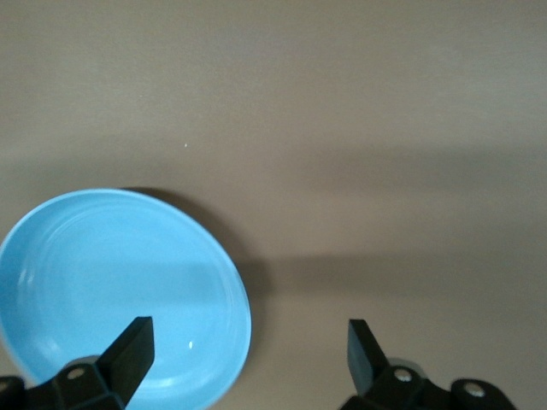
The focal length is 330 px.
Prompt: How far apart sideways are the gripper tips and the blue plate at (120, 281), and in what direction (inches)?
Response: 4.4 in to the left or so.

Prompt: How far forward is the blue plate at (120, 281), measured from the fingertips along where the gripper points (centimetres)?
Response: About 10.0 cm, forward only.

